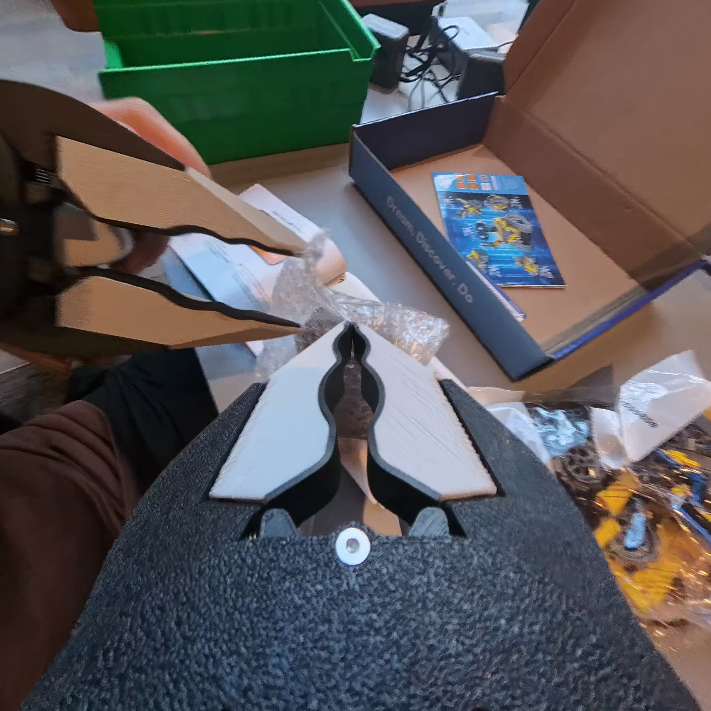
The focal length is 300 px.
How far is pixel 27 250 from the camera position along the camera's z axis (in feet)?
0.37

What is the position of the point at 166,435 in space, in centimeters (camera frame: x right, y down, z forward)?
(-20.3, 8.6, 32.0)

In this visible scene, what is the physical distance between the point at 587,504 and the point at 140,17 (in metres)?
0.70

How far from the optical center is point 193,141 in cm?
34.6

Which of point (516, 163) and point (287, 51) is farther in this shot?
point (287, 51)

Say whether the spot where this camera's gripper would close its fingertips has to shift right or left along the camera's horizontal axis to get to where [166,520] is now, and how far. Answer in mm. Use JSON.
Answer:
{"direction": "left", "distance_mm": 37}

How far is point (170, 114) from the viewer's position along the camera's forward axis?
0.31 metres

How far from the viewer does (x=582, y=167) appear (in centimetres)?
35.7

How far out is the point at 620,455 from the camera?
21.3 cm

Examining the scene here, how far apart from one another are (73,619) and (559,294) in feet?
1.68

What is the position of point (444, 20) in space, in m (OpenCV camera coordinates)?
(0.153, -0.573, 0.511)

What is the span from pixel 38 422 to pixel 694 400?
60.6 centimetres

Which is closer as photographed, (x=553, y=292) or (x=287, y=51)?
(x=553, y=292)

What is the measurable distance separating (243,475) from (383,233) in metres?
0.34

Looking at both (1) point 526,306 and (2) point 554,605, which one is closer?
(2) point 554,605

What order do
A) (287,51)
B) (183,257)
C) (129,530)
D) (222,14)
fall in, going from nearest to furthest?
(129,530)
(183,257)
(222,14)
(287,51)

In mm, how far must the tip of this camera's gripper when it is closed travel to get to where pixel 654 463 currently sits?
235

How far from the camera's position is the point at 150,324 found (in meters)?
0.13

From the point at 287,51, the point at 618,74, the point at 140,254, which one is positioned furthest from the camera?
the point at 287,51

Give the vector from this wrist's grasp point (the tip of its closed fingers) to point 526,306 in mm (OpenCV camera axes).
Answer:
(186, -40, 172)

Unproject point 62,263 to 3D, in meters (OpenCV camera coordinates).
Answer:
(-0.128, -0.040, 0.130)

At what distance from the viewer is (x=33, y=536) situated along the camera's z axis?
217 millimetres

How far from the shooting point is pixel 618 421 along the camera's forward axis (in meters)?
0.22

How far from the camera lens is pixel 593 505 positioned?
21.3 centimetres

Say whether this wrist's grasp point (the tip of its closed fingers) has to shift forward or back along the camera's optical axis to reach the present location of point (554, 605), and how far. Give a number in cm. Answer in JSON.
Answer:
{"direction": "back", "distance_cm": 10.8}

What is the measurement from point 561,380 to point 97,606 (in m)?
0.35

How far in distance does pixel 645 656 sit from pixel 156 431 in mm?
381
